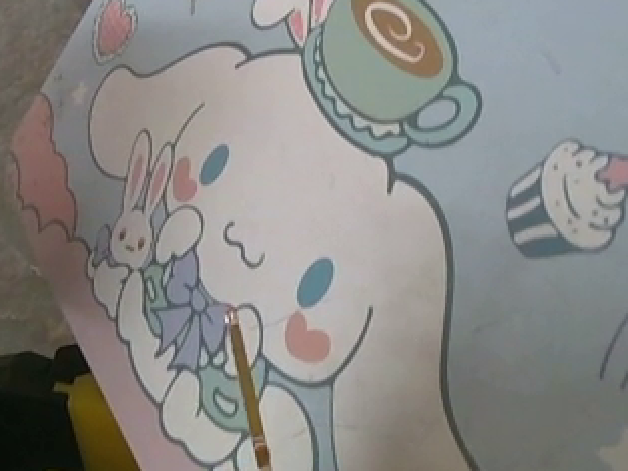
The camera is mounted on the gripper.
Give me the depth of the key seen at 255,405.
109 millimetres

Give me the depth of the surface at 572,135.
92 millimetres

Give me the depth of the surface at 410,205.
105 millimetres

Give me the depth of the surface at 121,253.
149 millimetres

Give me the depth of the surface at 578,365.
85 millimetres

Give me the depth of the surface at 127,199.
152 millimetres

